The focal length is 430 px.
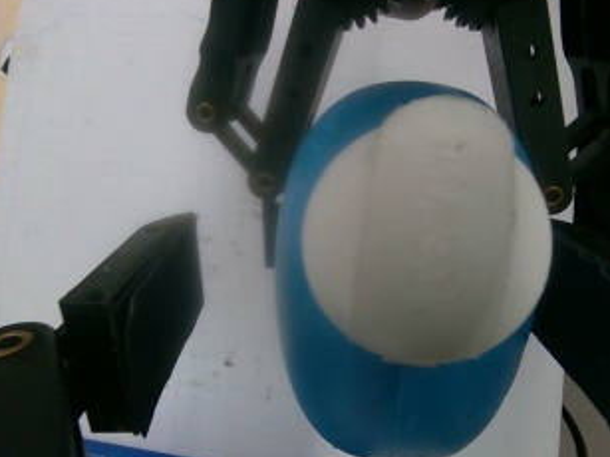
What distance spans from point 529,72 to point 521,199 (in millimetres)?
42

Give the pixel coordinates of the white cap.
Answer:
(428,233)

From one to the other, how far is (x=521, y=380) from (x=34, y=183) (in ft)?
1.449

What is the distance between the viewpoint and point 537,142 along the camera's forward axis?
0.097m

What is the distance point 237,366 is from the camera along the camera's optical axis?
349mm

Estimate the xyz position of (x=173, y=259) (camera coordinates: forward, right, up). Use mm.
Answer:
(88, -27, -6)

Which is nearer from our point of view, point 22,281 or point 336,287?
point 336,287

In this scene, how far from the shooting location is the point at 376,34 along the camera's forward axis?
35.7cm

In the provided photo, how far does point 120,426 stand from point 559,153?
4.19 inches

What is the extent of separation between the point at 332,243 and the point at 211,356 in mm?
314

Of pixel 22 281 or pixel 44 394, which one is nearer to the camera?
pixel 44 394

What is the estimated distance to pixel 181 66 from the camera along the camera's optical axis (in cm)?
38.1

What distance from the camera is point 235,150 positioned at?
0.115m

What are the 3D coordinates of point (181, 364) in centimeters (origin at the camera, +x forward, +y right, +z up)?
(35.6, -10.1, -11.2)

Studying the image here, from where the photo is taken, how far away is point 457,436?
3.53 inches

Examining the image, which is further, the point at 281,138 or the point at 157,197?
the point at 157,197

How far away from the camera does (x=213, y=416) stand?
34.8 centimetres

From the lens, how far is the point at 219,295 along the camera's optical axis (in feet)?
1.171
